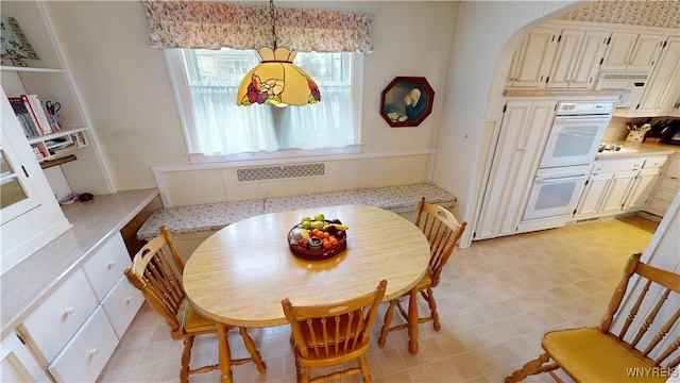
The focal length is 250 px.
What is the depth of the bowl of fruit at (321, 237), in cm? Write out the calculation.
Opposite edges: (287, 237), (346, 237)
True size ≈ 34.5 cm
Apparent size = 346 - 287 = 59 px
Distance = focal length * true size / apparent size = 250 * 34.5 / 59 = 146.2 cm
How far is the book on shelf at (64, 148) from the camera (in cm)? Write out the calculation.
Opposite edges: (48, 151), (77, 146)
True size ≈ 21.5 cm
Apparent size = sqrt((77 - 48)^2 + (151 - 146)^2) = 29 px
Distance = focal length * true size / apparent size = 250 * 21.5 / 29 = 185.3 cm
